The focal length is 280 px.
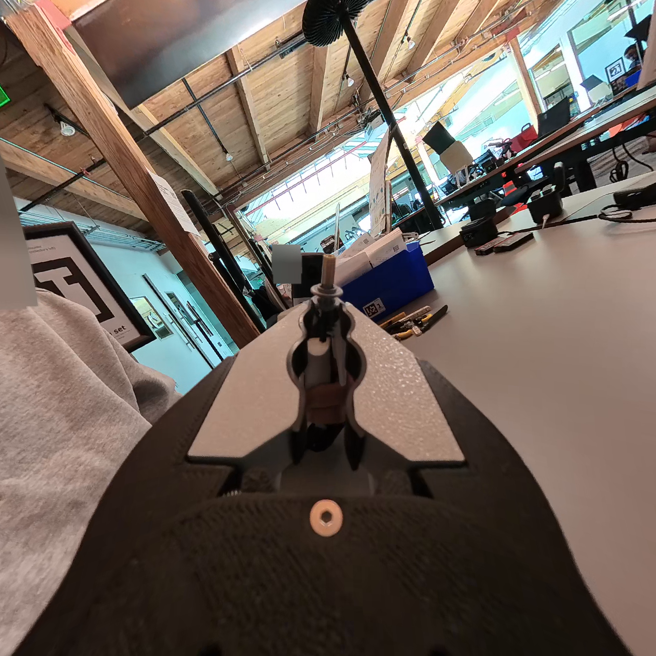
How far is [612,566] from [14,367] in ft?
1.260

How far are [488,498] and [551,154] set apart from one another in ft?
7.449

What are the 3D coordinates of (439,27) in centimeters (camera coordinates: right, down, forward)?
(187.0, -505.4, 462.9)

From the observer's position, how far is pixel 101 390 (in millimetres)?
262

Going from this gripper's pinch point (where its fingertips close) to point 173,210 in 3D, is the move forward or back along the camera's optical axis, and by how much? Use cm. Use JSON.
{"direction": "forward", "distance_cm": 160.4}

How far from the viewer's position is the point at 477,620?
0.039 m

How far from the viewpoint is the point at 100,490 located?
0.200 m

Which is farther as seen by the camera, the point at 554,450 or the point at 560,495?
the point at 554,450

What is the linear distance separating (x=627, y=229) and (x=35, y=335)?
2.202ft

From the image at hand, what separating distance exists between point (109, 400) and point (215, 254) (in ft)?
2.243

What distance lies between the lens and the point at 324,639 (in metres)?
0.038

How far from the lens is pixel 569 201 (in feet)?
1.975

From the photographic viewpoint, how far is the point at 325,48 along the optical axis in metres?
3.640

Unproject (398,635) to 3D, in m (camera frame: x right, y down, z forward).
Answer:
(0.010, 0.042, 0.038)

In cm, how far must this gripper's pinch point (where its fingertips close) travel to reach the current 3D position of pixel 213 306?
193.7

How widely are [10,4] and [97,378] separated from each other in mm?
2399

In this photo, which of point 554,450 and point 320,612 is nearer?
point 320,612

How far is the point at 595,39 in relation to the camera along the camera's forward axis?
15.448 feet

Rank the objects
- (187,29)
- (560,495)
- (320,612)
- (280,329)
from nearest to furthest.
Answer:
(320,612) < (280,329) < (560,495) < (187,29)

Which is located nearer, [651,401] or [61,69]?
[651,401]

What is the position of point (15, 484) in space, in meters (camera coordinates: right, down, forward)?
(-0.195, 0.098, 0.171)

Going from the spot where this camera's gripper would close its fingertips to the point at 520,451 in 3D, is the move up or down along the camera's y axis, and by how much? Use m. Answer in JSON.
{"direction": "down", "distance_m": 0.093}

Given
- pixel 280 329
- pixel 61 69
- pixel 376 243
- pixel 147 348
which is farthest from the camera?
pixel 147 348

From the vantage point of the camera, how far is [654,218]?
32.0cm

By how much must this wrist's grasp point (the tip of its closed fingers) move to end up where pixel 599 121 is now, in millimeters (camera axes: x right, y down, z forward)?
(1658, -1249, 1528)

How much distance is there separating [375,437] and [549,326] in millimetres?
286

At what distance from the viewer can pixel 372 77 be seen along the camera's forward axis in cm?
144.2
